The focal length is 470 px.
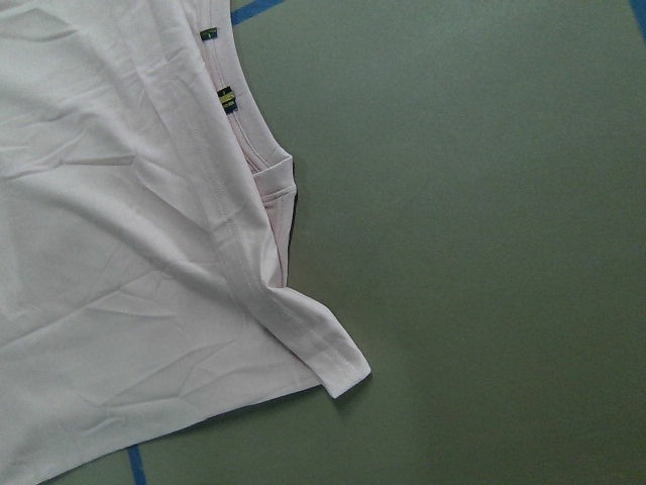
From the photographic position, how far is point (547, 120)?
10.47 inches

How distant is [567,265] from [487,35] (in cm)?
14.2

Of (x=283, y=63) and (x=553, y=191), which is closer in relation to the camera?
(x=553, y=191)

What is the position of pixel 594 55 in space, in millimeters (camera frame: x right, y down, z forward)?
(151, -104, 260)

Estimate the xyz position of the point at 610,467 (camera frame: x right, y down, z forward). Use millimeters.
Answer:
(154, 122, 250)

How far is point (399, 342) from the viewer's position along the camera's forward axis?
284 mm

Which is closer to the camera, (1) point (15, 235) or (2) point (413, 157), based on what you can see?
(2) point (413, 157)

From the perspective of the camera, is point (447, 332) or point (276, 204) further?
point (276, 204)

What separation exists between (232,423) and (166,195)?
0.537 ft

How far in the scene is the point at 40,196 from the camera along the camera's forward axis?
0.364m

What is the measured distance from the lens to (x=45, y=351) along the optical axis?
0.356 metres

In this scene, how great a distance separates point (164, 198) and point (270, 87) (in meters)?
0.108

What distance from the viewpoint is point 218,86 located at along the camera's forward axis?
32.4 cm

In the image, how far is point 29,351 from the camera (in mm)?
361

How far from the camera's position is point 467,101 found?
0.915 ft

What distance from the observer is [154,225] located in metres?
0.333

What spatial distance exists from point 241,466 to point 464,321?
0.174 metres

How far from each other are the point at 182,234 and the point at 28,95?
0.183m

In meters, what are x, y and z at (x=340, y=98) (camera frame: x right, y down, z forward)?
(0.011, -0.092, 0.301)

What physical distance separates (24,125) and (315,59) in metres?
0.243

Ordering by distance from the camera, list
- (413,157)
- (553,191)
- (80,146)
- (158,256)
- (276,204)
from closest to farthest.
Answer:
1. (553,191)
2. (413,157)
3. (276,204)
4. (158,256)
5. (80,146)

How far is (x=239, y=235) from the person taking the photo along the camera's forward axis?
30.9 centimetres

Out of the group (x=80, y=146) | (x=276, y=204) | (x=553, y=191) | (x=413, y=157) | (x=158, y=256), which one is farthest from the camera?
(x=80, y=146)
